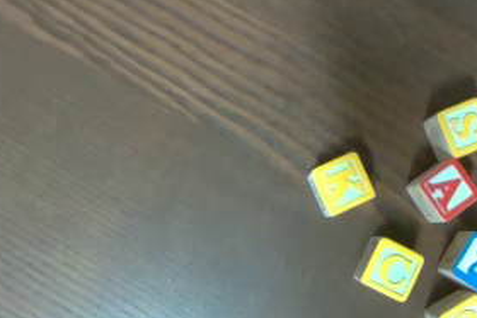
Listing the yellowish block at (459, 315) and the yellow-faced block at (341, 184) by position from left to right, someone accidentally reversed the order. Which ended up last, the yellow-faced block at (341, 184) or the yellowish block at (459, 315)? -> the yellow-faced block
Drawing a vertical line through the yellow-faced block at (341, 184), how many of the yellowish cube at (459, 126) and the yellow-faced block at (341, 184) lie strictly to its right in the picture: one or none? -> one
Reading the photo as a north-up map, which of the yellowish block at (459, 315) or the yellow-faced block at (341, 184) would you reach first when walking in from its southern edge? -> the yellowish block
Trimming the image upward from its lower edge, which of the yellowish cube at (459, 126) or the yellowish block at (459, 315) is the last to be trimmed off? -> the yellowish cube
Which way should the camera pan to push the yellowish cube at (459, 126) further from the centre of the view, right or left? -> left
